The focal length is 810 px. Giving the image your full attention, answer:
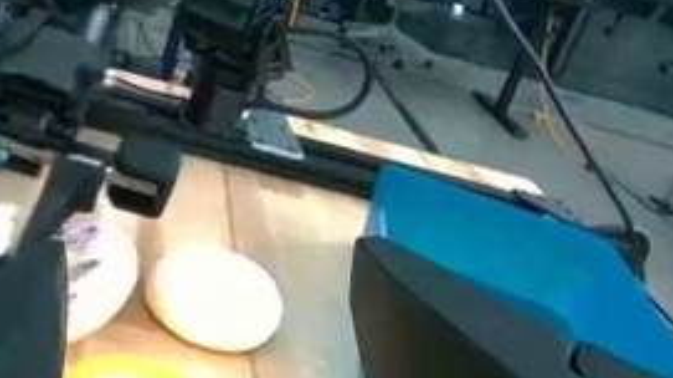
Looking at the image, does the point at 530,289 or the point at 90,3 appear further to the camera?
the point at 530,289

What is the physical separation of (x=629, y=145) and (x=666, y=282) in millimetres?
1786

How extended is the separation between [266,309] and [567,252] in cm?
28.9

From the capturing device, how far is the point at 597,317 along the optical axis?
2.118 feet

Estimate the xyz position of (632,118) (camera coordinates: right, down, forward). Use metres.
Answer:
(1.741, -0.442, 5.389)

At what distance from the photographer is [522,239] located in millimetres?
680

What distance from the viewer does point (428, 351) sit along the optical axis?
3.51 inches

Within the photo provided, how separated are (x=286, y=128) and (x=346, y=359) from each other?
0.33 meters

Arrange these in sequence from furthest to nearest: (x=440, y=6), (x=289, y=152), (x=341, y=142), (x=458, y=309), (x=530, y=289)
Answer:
(x=440, y=6) > (x=341, y=142) > (x=289, y=152) > (x=530, y=289) > (x=458, y=309)

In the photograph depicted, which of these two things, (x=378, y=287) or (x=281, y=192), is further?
(x=281, y=192)

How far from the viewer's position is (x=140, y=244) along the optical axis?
1.787 ft

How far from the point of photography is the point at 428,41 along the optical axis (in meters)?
5.02

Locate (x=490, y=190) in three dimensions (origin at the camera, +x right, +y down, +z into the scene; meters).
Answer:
(0.151, 0.000, 0.883)

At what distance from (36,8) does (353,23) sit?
453.0cm

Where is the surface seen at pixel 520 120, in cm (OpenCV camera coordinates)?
(95.8, -37.8, 467.9)

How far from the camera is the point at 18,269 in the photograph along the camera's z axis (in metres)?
0.09

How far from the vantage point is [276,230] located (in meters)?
0.65

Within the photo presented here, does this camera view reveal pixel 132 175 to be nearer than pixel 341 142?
Yes

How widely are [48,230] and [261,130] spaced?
1.167 ft

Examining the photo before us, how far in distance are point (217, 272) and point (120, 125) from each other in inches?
10.26

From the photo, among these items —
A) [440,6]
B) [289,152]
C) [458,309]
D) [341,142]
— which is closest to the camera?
[458,309]

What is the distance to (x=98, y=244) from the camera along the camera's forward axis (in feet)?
1.56

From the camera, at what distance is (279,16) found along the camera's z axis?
27.77 inches
